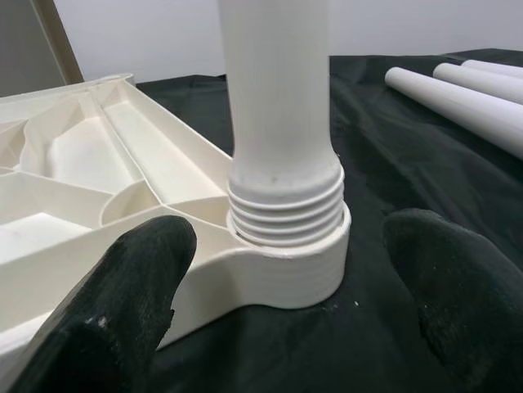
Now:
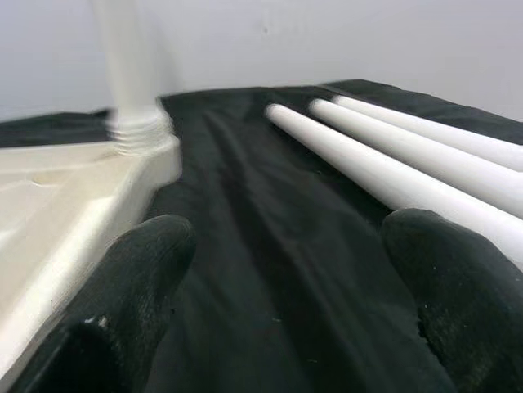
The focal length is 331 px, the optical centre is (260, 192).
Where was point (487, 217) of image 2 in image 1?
out of view
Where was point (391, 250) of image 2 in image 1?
on the gripper
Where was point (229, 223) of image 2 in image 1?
[361, 153]
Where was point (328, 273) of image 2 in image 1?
[461, 193]
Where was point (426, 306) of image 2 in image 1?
on the gripper
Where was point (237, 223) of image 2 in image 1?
[369, 154]
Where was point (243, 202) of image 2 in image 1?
[374, 140]
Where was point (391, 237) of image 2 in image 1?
on the gripper
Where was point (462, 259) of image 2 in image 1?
on the gripper
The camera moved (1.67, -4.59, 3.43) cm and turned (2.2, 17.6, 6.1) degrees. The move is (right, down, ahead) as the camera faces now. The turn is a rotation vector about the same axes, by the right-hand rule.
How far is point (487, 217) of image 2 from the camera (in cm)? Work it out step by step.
Same point in image 1: out of view, so can't triangulate
Estimated depth ≈ 17.5 cm
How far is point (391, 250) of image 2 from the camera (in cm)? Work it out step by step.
Same point in image 1: it moves with the camera, so can't triangulate
Estimated depth ≈ 9.6 cm
